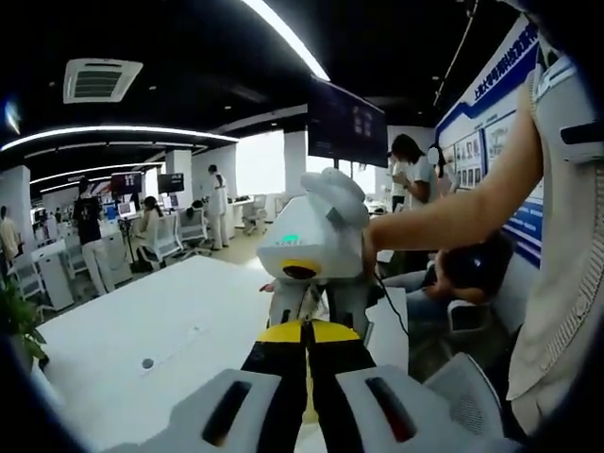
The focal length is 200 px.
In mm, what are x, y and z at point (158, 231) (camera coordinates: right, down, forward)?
(-1909, 64, 2063)

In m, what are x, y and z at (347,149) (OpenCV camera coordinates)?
(0.185, -0.343, 0.830)

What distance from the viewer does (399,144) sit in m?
1.429

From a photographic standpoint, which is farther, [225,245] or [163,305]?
[225,245]

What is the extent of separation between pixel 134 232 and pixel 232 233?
7.272 ft

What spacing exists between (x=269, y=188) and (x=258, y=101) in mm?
2417

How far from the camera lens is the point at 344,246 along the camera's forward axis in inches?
5.01

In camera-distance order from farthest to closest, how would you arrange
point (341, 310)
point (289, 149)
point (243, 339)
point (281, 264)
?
point (289, 149)
point (243, 339)
point (341, 310)
point (281, 264)

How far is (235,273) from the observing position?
91.6 cm

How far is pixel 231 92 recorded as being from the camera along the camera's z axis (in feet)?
9.130

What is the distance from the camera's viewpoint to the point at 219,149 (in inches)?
221.42

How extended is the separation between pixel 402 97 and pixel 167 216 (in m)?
4.242

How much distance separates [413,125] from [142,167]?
27.707 ft

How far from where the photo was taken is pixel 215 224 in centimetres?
340.5

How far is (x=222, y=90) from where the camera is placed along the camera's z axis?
2623 millimetres

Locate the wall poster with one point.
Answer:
(481, 142)

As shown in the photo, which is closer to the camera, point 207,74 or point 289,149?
point 207,74

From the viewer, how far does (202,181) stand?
19.592ft
